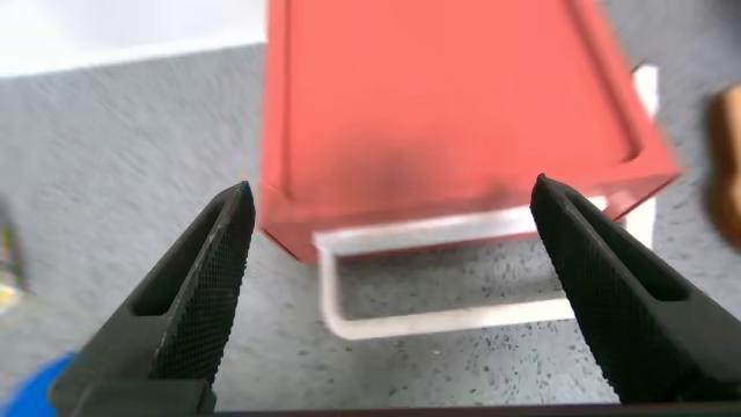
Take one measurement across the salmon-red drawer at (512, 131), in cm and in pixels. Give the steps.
Actual size ≈ 19.9 cm
Edges: (263, 131), (659, 131)
Apparent size = 659 - 263 = 396 px
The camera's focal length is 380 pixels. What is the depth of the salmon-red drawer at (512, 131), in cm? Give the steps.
Depth = focal length * actual size / apparent size = 380 * 19.9 / 396 = 19.1 cm
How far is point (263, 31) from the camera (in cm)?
34.3
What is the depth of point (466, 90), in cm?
20.6
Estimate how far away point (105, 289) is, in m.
0.266
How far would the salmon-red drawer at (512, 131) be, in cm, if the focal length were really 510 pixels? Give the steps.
Depth = focal length * actual size / apparent size = 510 * 19.9 / 396 = 25.6 cm
